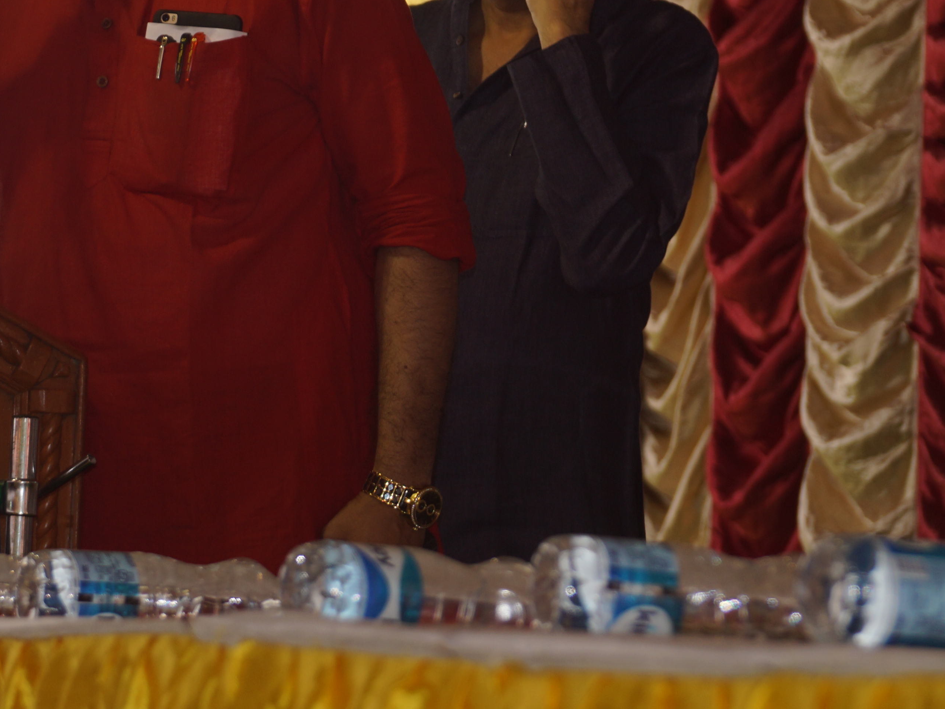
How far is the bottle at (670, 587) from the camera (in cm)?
506.7
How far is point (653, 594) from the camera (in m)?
5.035
